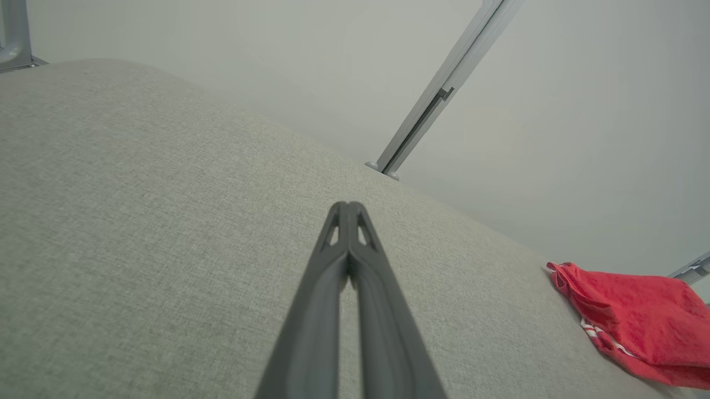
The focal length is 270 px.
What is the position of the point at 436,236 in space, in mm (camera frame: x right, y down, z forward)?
(110, 59, 355)

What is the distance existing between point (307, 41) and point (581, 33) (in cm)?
59.7

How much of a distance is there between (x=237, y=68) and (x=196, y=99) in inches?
14.44

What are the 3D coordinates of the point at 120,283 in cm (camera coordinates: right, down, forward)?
(-13.5, 5.3, 15.4)

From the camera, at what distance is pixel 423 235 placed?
0.341 metres

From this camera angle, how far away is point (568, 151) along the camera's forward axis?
69.7 cm

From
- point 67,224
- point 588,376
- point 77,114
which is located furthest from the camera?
point 588,376

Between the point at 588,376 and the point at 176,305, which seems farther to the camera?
the point at 588,376

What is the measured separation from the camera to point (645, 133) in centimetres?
64.6

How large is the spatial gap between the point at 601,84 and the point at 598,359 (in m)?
0.606

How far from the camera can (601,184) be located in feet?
2.412

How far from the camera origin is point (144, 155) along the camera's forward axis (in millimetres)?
233

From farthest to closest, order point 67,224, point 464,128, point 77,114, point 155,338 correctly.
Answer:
point 464,128
point 77,114
point 67,224
point 155,338

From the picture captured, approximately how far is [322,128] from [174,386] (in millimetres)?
656

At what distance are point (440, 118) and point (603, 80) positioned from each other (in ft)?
1.219

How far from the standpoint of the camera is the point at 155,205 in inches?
7.90

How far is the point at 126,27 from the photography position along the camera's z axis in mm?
631

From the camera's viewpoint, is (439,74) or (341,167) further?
(439,74)

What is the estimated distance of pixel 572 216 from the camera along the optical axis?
803 millimetres

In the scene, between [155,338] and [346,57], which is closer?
[155,338]

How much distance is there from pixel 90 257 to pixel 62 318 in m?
0.037

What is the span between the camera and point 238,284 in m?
0.185

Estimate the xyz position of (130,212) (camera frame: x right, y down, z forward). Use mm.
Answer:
(-156, 14, 187)
